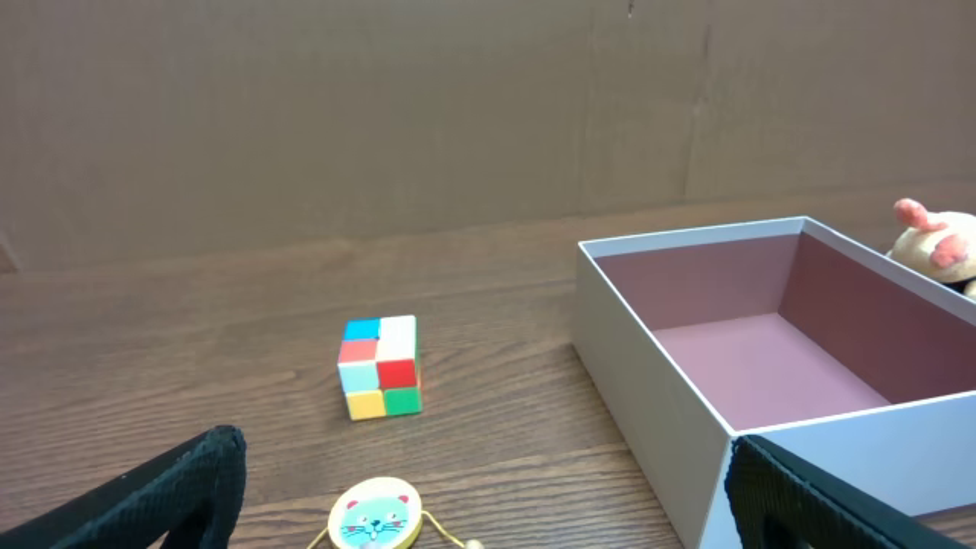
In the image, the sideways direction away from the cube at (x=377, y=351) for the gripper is right.
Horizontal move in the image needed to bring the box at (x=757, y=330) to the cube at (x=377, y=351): left.
